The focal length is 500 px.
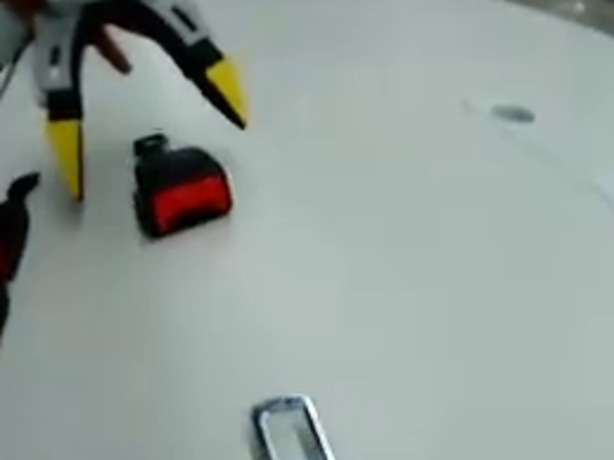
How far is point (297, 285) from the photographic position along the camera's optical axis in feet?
0.774

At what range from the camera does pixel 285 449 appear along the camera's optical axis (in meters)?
0.157

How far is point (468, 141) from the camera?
1.209 feet

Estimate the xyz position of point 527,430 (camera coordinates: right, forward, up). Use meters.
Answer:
(0.082, 0.161, -0.070)

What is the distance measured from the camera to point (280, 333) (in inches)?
8.30

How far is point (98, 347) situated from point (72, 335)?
0.064 feet

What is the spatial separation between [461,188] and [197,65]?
0.183m

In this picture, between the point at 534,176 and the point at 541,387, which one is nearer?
the point at 541,387

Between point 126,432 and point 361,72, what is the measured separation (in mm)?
455

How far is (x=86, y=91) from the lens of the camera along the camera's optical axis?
1.925 feet

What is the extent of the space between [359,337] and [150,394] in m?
0.090

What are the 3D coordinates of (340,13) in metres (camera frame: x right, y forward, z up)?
(0.061, 0.880, 0.412)

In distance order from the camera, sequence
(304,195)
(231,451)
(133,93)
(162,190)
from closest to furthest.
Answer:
(231,451), (162,190), (304,195), (133,93)

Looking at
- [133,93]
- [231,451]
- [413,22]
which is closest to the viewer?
[231,451]

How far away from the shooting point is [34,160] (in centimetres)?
41.5

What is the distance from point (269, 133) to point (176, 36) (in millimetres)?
116

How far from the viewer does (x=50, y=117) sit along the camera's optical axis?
28.2cm

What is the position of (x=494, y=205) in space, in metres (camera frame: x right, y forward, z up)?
(0.113, 0.290, 0.018)

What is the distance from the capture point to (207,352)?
20.4 cm

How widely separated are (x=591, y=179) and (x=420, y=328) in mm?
210

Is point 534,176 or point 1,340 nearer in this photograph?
point 1,340

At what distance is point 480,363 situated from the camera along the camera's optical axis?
0.622 ft
